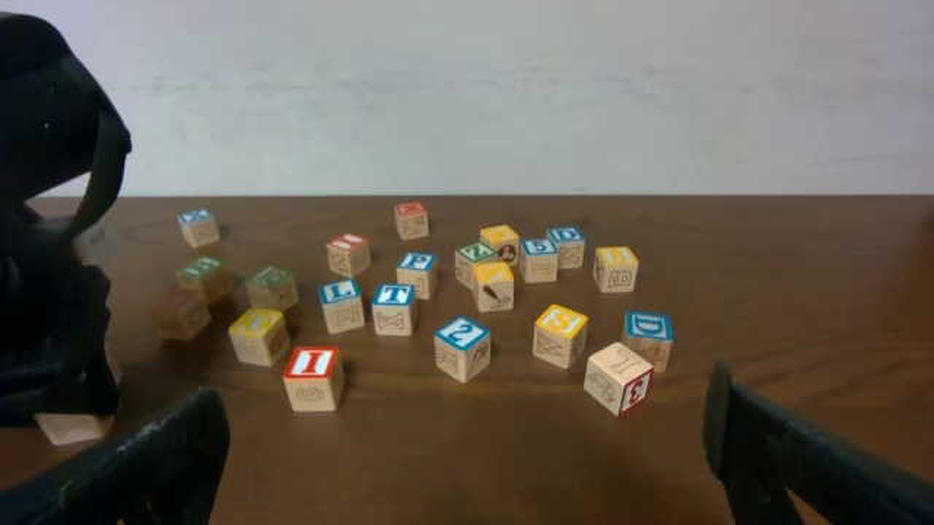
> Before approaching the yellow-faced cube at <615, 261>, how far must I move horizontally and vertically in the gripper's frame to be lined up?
right: 13.3 cm, then down: 10.4 cm
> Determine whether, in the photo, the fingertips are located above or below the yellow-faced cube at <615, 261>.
below
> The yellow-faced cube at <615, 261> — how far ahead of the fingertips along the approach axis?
31.0 cm
